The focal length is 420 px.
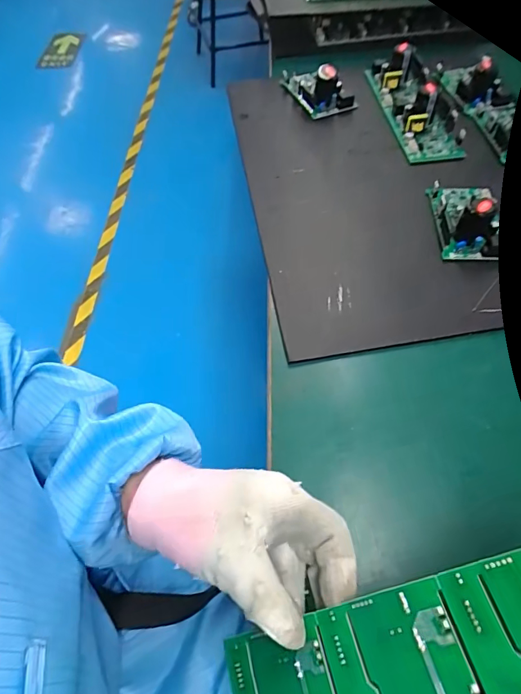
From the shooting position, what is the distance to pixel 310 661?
0.22 m

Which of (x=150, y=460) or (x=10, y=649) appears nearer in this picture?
(x=10, y=649)

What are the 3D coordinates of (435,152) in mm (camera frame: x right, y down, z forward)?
(218, -243, 526)

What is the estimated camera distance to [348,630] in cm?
21.7

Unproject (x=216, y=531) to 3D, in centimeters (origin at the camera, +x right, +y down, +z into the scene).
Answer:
(-2.4, 10.1, 23.1)

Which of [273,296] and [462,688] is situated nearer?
[462,688]

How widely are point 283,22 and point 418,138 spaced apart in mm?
309

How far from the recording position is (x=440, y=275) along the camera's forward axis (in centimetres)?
42.8

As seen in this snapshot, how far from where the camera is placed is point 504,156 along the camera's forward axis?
1.702ft

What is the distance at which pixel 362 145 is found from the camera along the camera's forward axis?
1.779ft

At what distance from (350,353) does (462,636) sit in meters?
0.23

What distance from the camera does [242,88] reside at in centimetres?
60.3

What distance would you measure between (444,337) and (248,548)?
10.46 inches

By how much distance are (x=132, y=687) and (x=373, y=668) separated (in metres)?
0.19

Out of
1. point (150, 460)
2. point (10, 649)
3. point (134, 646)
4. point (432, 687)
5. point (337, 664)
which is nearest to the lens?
point (10, 649)

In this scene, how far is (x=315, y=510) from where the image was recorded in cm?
23.9

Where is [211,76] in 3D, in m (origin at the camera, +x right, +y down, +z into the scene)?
(-0.227, -1.245, 1.939)

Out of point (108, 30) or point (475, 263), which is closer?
point (475, 263)

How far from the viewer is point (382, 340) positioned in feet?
1.28

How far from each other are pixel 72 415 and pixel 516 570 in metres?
0.26

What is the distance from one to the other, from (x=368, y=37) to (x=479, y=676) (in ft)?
2.75

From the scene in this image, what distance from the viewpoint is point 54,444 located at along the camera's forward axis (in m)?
0.28

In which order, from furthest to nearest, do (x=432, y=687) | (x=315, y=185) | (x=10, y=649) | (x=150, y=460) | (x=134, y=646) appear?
(x=315, y=185) → (x=134, y=646) → (x=150, y=460) → (x=432, y=687) → (x=10, y=649)
